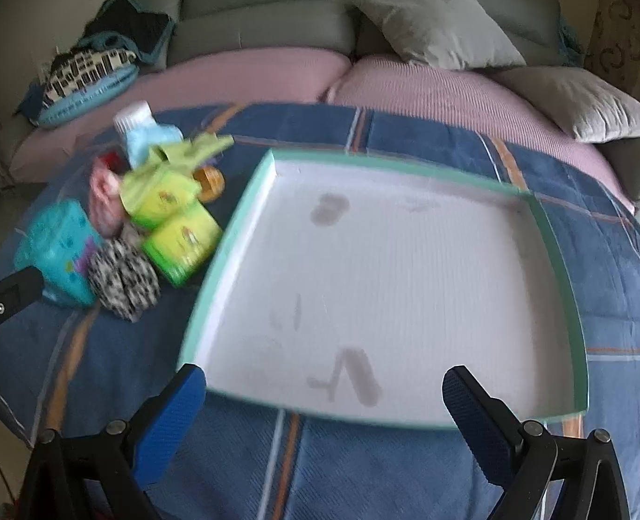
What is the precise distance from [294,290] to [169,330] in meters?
0.106

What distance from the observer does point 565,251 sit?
9.15 inches

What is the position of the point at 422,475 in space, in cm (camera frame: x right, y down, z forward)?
(6.5, 13.3, 13.3)

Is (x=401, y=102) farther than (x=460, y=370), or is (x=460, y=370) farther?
(x=401, y=102)

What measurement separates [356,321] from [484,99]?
1.927 ft

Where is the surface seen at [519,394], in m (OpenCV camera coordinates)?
(0.149, 0.097, 0.158)

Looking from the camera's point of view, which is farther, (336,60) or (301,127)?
(336,60)

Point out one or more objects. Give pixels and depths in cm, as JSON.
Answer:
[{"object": "tray", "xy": [542, 326], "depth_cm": 18.6}]

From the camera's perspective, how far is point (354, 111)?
40.8 centimetres

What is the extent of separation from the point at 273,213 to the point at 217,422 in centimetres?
18.6

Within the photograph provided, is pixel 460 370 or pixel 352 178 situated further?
pixel 352 178

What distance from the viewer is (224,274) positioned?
213 mm

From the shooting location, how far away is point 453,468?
0.133m

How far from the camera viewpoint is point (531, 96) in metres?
0.491

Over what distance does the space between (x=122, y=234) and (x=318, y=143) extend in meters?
0.252

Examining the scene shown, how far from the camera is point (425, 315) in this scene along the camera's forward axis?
0.200 m

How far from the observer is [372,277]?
8.71 inches

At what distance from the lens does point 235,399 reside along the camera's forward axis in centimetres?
16.9
